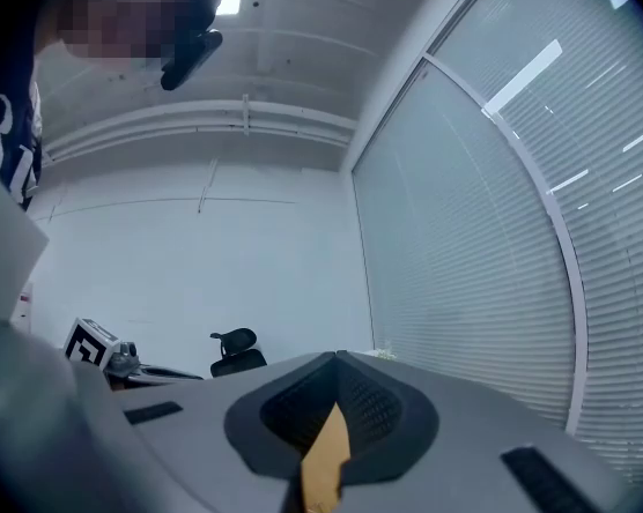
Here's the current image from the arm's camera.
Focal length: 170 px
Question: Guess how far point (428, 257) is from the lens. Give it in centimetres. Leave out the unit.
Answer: 72

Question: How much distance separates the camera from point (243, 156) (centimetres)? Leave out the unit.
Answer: 169

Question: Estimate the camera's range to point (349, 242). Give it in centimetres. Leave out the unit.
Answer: 154

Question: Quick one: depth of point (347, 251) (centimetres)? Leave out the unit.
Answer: 157

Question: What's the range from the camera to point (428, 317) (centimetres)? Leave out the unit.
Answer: 69

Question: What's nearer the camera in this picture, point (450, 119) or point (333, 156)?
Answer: point (450, 119)

